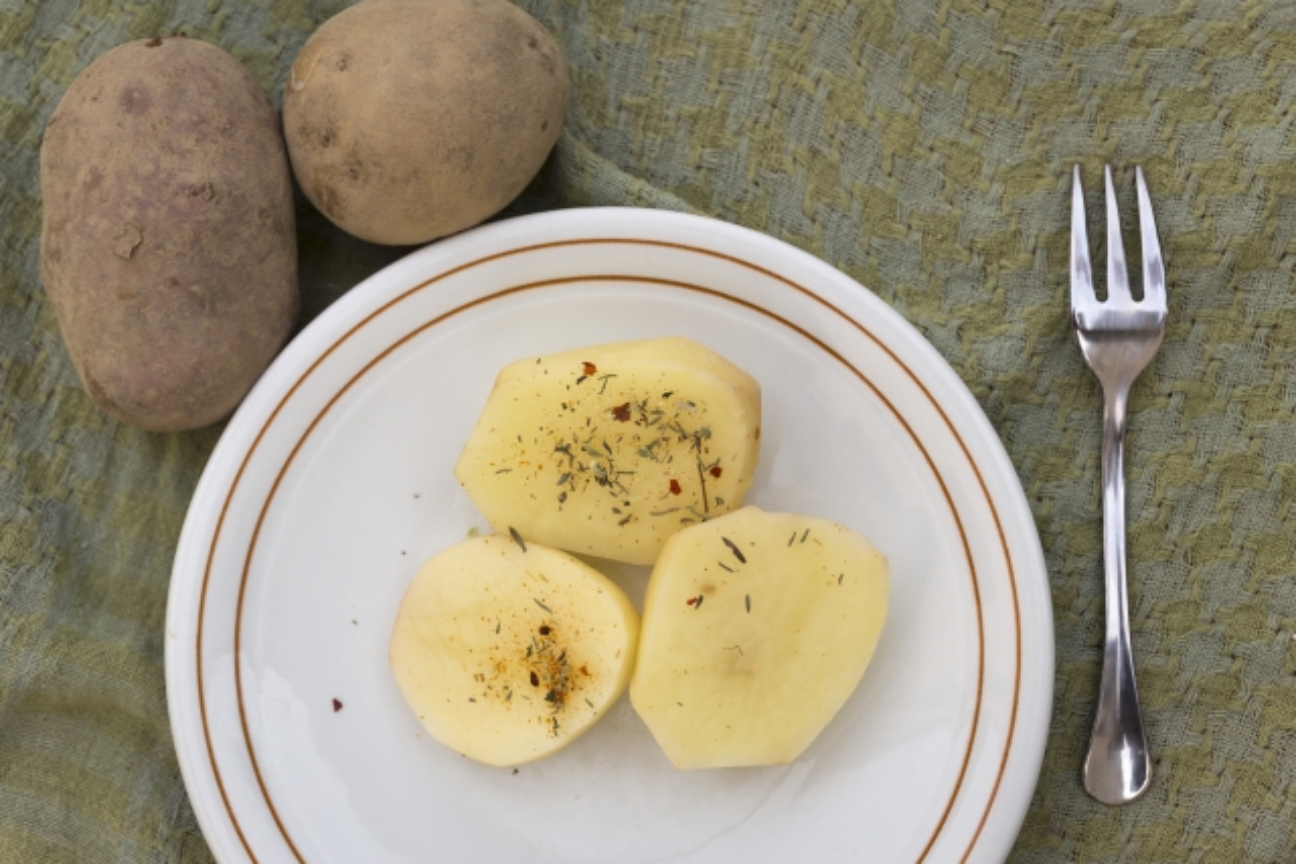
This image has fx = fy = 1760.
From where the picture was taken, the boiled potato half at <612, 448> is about 405mm away.
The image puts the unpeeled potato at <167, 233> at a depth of 391mm.
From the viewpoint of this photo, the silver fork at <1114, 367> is 417mm away.
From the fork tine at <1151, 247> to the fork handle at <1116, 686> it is 104mm.
